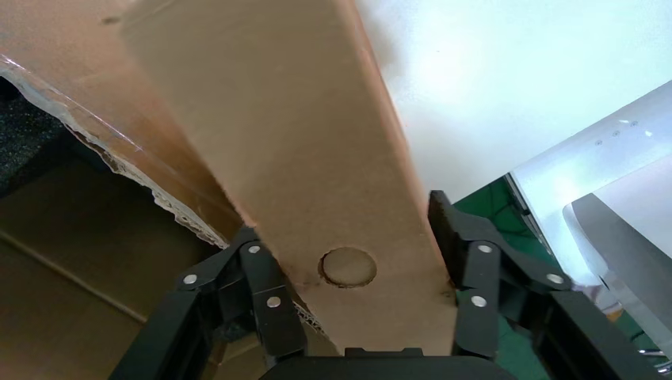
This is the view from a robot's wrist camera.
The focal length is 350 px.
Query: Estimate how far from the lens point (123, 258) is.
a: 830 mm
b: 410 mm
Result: b
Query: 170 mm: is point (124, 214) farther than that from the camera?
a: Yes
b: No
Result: a
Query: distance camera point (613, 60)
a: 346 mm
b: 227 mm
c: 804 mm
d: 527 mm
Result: a
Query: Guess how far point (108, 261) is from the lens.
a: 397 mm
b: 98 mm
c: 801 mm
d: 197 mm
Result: a
